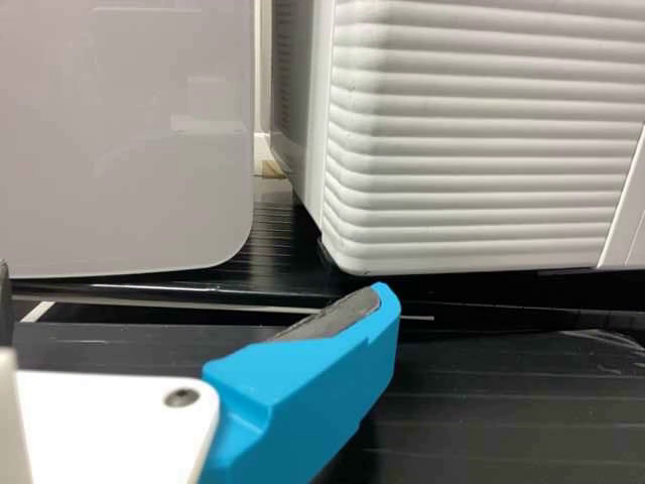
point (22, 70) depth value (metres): 0.22
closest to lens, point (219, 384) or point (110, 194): point (219, 384)
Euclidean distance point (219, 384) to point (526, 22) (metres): 0.20
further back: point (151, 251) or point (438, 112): point (151, 251)
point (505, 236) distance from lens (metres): 0.25
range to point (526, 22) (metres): 0.20
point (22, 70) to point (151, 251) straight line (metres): 0.11
